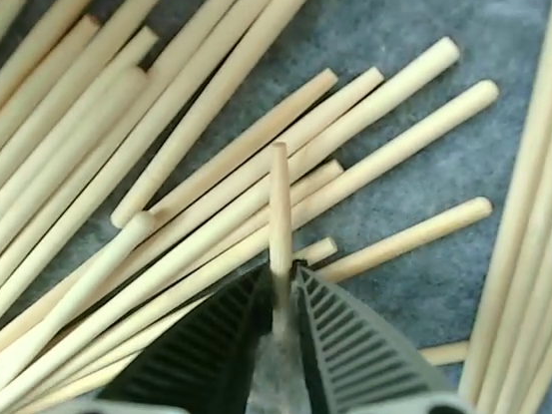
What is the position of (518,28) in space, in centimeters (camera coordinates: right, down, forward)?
(5.3, -3.9, 9.7)

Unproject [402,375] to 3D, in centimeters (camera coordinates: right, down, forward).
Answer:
(2.5, 3.3, 8.7)

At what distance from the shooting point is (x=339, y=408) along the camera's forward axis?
0.080 metres

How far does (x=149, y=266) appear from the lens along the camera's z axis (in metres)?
0.135

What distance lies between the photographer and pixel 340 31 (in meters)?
0.101

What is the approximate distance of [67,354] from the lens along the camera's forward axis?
147mm

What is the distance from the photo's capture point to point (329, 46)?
0.103 m

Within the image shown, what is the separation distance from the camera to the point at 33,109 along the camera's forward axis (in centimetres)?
11.4

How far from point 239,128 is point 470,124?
0.056 meters

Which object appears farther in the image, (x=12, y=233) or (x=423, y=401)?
(x=12, y=233)

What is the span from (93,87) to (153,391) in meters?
0.070

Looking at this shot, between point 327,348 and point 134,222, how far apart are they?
61mm

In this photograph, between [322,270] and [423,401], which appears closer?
[423,401]

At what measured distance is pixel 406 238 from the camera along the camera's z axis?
0.121 metres

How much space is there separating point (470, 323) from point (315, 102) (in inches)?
3.22

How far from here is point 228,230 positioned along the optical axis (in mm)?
123
